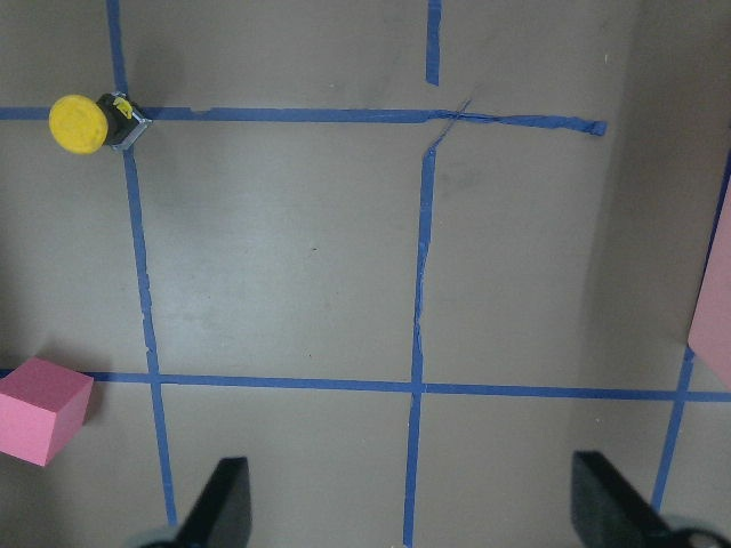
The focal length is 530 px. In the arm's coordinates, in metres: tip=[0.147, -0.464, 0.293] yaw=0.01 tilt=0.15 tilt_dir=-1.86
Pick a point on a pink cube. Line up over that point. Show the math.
Pink cube: pixel (43, 396)
Spot straight below the gripper: (399, 259)
Gap right in the image ~ -0.307 m
Gap up in the image ~ -0.108 m
Image right, in the arm's axes = (cos(yaw), sin(yaw)) = (cos(0.01), sin(0.01)) = (1.000, 0.010)
Image up, in the arm's axes = (-sin(yaw), cos(yaw)) = (-0.010, 1.000)
Move = gap right * image right + gap up * image up = -0.307 * (1.000, 0.010) + (-0.108) * (-0.010, 1.000) = (-0.306, -0.111) m
Target = tip + move = (0.147, -0.464) + (-0.306, -0.111) = (-0.159, -0.575) m
Distance to move = sqrt((-0.306)**2 + (-0.111)**2) = 0.326 m
Already lined up (within 0.02 m)? 0.326 >= 0.02, so no
